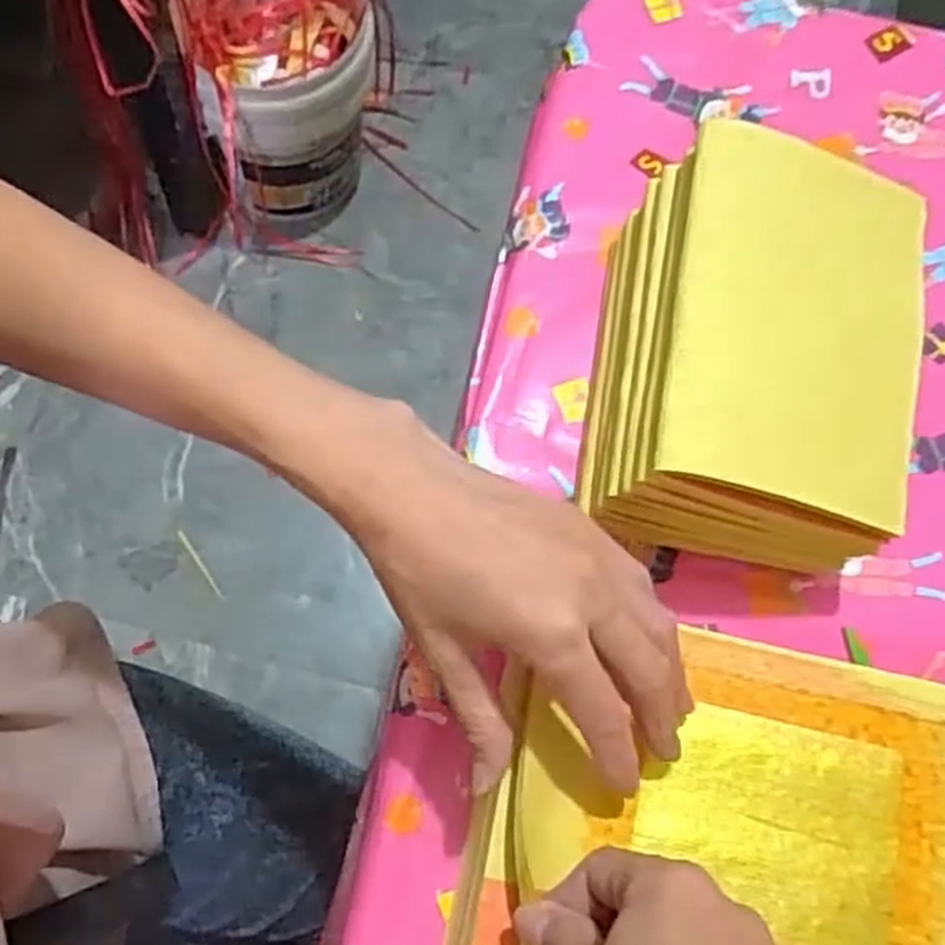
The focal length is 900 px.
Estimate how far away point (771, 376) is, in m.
0.369
